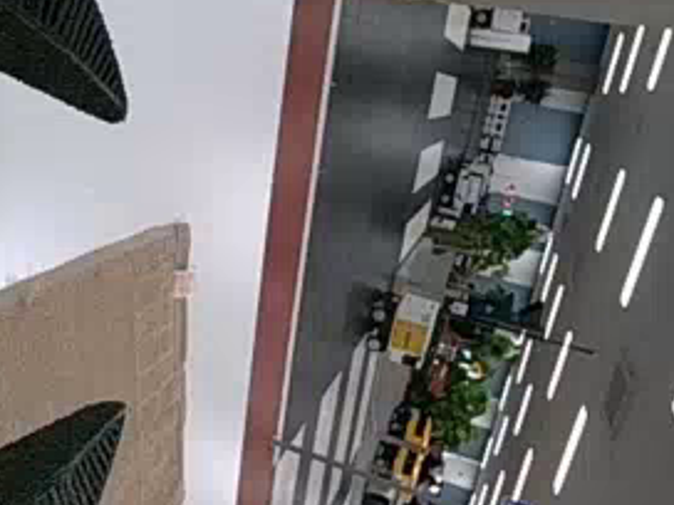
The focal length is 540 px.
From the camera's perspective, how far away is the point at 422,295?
6318mm

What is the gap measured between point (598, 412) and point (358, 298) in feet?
10.51

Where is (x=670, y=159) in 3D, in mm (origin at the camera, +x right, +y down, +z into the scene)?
(3660, -1022, 5830)

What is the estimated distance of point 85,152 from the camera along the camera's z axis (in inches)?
13.74

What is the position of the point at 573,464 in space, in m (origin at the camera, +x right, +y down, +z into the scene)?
(2.875, 2.578, 6.420)

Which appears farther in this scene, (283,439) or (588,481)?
(588,481)

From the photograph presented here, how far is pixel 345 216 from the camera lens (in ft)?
13.29

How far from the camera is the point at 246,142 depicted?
1.781ft

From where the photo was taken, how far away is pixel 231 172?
0.53 metres

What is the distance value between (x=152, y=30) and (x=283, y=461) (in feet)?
13.26

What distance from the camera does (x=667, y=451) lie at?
13.112 feet

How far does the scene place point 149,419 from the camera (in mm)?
486

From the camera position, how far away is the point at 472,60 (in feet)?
29.32

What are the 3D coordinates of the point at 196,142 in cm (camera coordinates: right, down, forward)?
(-12.1, -9.5, 46.5)

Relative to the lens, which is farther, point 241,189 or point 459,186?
point 459,186

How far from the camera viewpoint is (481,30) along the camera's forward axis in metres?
8.31

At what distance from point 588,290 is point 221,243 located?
8.60 meters

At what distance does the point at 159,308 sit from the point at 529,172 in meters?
14.64

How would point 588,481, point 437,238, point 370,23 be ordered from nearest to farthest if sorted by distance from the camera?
point 370,23
point 588,481
point 437,238

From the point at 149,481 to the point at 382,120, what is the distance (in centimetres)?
417.3

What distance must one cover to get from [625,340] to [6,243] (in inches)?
254.62

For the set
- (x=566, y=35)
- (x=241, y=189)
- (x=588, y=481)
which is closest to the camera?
(x=241, y=189)

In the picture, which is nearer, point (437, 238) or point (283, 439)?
point (283, 439)
